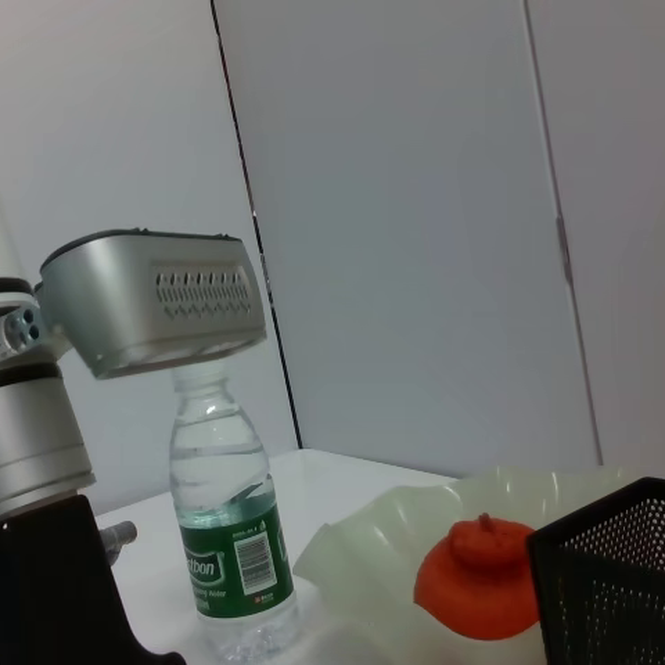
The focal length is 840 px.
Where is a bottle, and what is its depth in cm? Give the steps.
Location: (220, 481)
Edge pixels: (179, 522), (276, 502)
Apparent span = √((276 − 179)² + (522 − 502)²) = 99 px
Real span ≈ 5.7 cm
Depth = focal length × real span ÷ apparent span = 840 × 5.7 ÷ 99 = 48.4 cm
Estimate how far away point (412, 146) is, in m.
0.705
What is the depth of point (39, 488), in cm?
28.9
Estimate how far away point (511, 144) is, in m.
0.614
